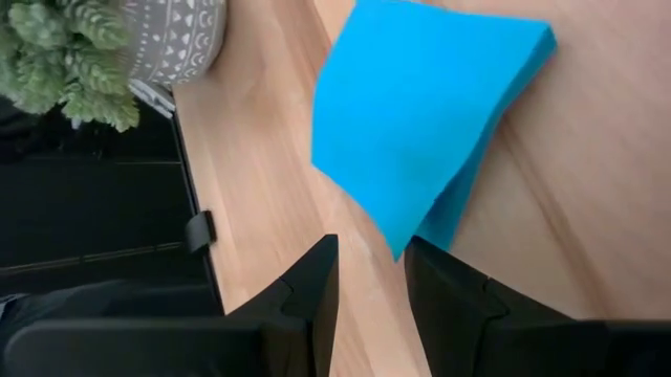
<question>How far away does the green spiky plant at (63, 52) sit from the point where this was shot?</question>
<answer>It's about 17.1cm away.</answer>
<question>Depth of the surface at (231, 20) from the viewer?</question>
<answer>Estimated at 21.7cm.</answer>
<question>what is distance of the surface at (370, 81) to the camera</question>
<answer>I'd estimate 11.8cm.</answer>
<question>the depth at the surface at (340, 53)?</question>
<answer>Somewhere near 12.7cm.</answer>
